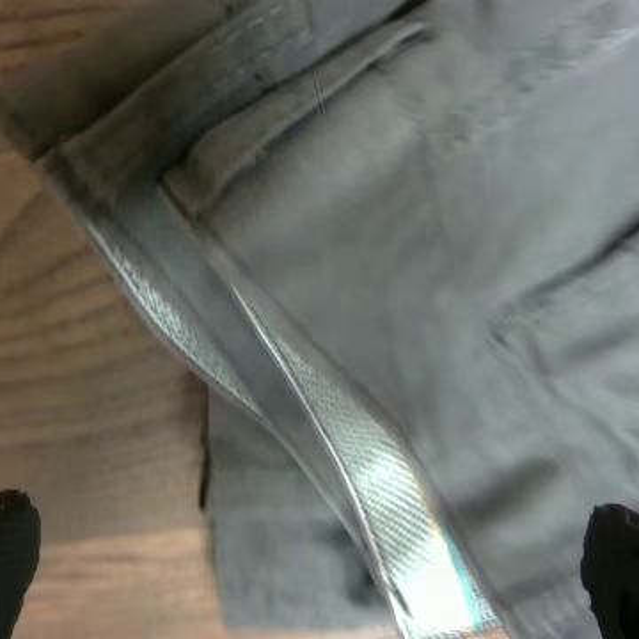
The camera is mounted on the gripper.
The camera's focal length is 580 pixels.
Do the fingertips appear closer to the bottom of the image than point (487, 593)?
No.
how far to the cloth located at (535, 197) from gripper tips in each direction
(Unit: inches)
2.5 inches right, 1.2 inches up and 3.7 inches forward to reach the cloth located at (535, 197).
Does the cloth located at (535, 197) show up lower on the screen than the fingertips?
No.
